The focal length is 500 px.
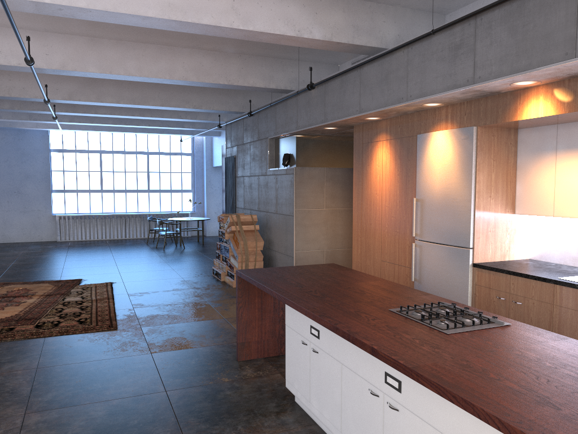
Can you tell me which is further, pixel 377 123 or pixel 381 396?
pixel 377 123

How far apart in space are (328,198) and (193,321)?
312cm

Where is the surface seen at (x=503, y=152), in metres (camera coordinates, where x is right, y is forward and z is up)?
(2.02, 5.21, 0.79)

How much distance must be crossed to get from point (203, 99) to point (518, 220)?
24.7 feet

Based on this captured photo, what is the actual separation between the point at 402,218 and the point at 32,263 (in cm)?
941

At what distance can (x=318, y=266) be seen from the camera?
544 centimetres

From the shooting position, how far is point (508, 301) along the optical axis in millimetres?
4747

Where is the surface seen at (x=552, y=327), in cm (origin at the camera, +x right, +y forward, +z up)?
(209, 431, -86)

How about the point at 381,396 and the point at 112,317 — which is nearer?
the point at 381,396

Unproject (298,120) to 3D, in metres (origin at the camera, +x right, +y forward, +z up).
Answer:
(-0.19, 8.00, 1.72)

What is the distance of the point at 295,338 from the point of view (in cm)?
407

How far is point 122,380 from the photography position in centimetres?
472

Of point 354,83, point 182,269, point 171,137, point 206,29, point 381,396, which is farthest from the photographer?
point 171,137

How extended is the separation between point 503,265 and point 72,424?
13.5 ft

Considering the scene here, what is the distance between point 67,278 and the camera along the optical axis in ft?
32.4

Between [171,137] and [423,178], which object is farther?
[171,137]

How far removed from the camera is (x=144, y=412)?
4052 mm

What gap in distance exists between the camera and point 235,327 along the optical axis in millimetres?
6490

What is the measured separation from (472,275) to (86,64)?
606 centimetres

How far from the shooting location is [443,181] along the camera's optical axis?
5.45 metres

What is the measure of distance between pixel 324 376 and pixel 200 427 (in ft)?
3.51

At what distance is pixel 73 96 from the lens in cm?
973

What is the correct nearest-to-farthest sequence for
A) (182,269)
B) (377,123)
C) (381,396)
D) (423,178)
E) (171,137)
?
(381,396), (423,178), (377,123), (182,269), (171,137)
